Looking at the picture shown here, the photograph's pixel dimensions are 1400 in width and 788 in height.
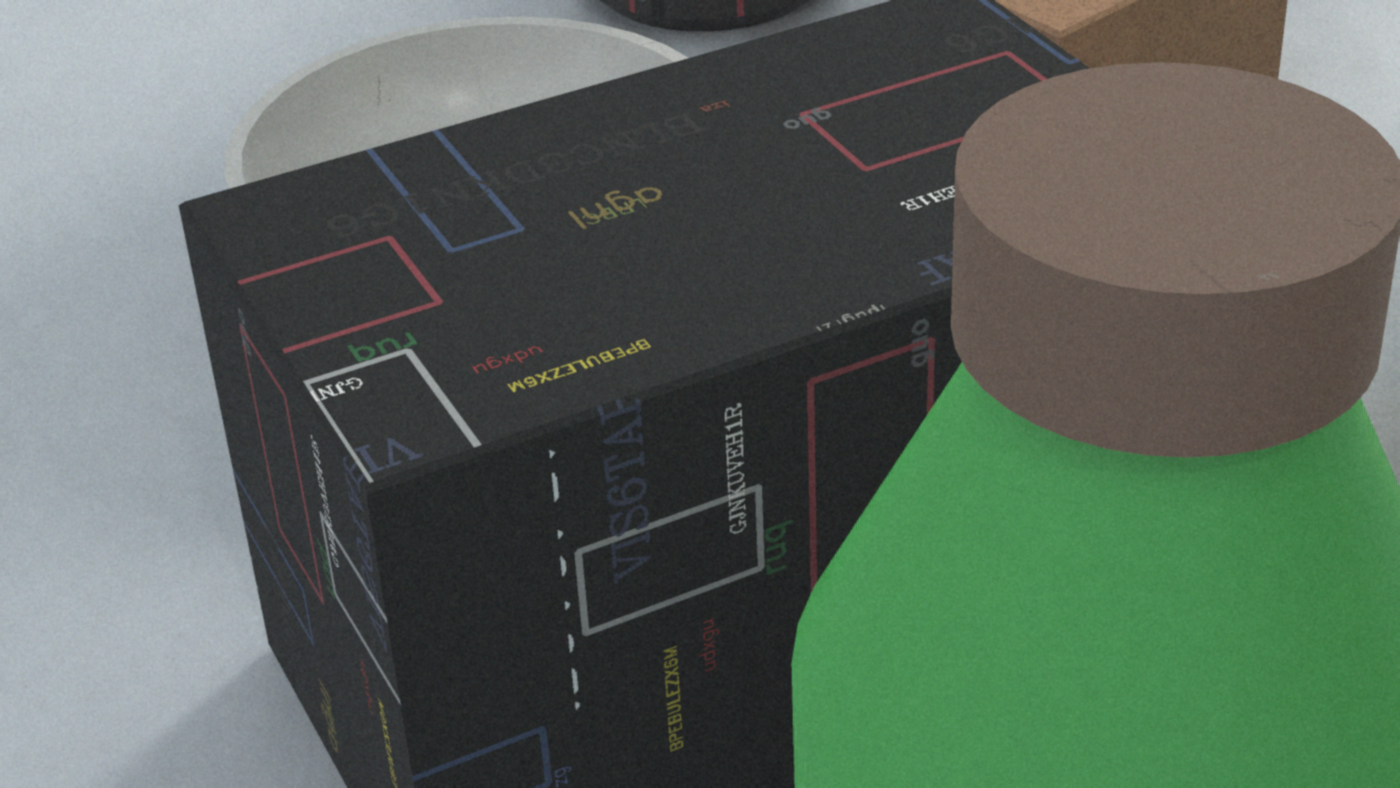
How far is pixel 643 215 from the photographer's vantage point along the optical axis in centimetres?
29.2

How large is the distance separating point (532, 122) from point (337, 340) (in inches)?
2.09

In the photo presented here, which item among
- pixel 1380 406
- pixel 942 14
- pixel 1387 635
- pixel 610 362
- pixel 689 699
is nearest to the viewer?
pixel 1387 635

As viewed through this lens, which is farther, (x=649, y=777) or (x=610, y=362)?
(x=649, y=777)

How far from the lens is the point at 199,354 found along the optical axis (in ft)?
1.340

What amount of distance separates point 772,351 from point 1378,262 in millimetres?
122

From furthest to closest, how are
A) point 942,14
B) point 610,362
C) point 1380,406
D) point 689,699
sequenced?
point 1380,406, point 942,14, point 689,699, point 610,362

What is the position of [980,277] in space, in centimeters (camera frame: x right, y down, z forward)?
(1.9, -0.8, 15.6)

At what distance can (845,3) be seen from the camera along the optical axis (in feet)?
1.655

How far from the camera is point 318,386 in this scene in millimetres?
266

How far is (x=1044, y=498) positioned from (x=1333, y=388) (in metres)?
0.021

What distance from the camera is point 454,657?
0.270 metres

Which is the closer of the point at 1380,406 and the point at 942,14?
the point at 942,14

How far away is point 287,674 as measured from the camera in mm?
339

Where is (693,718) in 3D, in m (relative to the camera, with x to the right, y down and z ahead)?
(-0.001, 0.041, 0.295)

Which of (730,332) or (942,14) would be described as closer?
(730,332)

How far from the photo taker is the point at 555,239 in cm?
28.9

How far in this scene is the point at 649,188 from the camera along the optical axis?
0.298 m

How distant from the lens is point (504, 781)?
0.933 ft

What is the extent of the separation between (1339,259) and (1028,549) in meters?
0.030

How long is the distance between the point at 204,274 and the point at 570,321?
5.4 centimetres

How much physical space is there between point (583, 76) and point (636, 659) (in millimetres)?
190

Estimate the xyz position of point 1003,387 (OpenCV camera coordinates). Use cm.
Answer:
(2.1, 0.0, 15.9)
